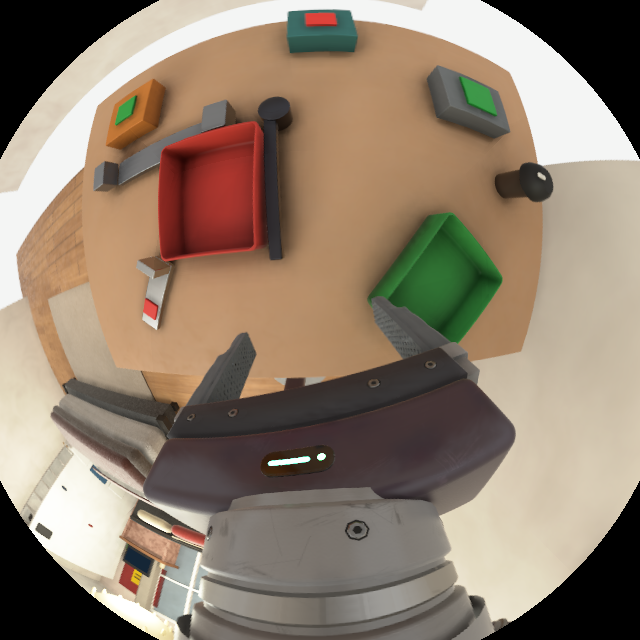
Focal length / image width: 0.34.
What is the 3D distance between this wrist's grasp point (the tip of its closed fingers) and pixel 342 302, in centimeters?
9.0

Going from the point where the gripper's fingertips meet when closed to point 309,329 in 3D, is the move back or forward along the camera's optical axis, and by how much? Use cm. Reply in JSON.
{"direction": "forward", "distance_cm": 9.1}

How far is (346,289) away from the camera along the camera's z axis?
0.844 feet

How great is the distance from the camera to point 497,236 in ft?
0.733

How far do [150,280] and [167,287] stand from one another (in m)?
0.032

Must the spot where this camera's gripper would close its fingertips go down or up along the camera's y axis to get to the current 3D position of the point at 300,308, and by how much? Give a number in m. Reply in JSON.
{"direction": "up", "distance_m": 0.021}

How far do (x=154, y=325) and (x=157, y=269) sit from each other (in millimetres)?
107

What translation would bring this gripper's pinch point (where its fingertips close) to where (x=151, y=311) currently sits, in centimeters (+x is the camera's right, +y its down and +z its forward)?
(-24.1, -1.9, 6.5)

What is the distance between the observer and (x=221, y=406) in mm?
73

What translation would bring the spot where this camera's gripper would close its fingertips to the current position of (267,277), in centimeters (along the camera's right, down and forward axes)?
(-5.6, -5.8, 6.6)

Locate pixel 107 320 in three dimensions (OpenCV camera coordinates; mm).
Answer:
(-409, 1, 272)

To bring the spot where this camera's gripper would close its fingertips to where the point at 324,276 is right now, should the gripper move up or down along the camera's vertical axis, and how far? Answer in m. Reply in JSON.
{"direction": "up", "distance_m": 0.058}

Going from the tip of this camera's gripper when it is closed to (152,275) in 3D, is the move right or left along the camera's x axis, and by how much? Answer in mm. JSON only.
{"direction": "left", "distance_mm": 195}

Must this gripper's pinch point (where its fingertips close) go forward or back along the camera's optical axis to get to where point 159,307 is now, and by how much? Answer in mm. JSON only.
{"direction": "forward", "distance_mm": 68}

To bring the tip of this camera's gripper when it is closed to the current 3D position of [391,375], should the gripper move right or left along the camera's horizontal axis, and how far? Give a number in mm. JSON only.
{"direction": "right", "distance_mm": 31}

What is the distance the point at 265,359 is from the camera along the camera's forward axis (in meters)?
0.294

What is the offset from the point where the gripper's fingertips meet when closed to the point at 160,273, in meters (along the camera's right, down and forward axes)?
(-0.192, -0.065, 0.029)

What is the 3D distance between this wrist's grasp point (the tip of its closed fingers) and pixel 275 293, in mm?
95

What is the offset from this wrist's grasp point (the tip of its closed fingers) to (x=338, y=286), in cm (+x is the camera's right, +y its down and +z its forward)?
(3.0, -4.7, 7.0)

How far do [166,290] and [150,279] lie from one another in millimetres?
32
